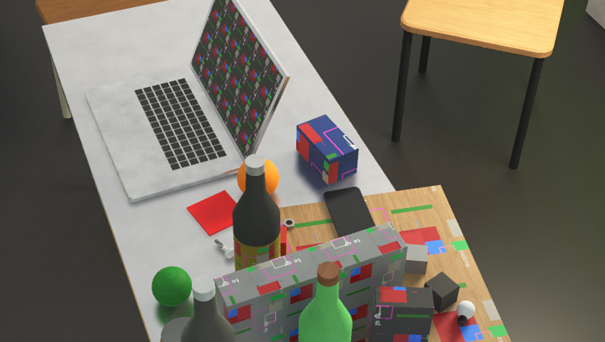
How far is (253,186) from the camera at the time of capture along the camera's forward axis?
4.596ft

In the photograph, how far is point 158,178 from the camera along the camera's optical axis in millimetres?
1767

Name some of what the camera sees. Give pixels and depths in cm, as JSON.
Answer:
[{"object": "tile", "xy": [214, 212], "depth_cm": 171.6}, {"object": "ball", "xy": [171, 286], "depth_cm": 151.8}]

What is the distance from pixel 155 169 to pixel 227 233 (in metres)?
0.213

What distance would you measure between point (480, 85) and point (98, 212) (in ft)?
4.476

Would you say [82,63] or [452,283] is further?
[82,63]

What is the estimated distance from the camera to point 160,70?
202.7 centimetres

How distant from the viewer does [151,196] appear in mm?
1743

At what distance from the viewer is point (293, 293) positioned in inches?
53.35

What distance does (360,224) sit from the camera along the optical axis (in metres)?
1.693

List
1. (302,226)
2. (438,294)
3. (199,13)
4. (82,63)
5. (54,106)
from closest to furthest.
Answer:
(438,294)
(302,226)
(82,63)
(199,13)
(54,106)

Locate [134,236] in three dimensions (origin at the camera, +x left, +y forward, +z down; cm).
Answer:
(30.4, 167.6, 11.8)

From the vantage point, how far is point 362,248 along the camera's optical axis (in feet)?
4.570

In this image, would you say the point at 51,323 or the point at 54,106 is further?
the point at 54,106

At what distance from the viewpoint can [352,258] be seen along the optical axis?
137.8 centimetres

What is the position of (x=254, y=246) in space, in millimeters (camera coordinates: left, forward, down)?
(76, 1462, 120)

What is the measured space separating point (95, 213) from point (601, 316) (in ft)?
4.778

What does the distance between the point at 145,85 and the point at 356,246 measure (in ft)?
2.515
